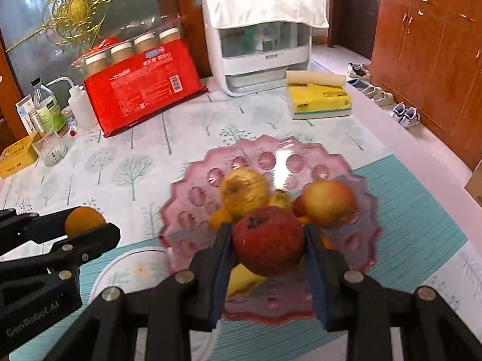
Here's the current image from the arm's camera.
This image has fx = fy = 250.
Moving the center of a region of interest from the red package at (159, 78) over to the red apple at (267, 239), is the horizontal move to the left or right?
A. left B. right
B. right

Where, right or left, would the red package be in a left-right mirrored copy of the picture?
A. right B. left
A. right

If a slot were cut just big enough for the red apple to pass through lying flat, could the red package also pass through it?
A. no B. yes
A. no

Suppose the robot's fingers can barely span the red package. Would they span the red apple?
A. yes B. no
A. yes

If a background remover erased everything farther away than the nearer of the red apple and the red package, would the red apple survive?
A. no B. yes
B. yes

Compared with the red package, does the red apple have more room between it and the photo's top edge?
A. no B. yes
B. yes

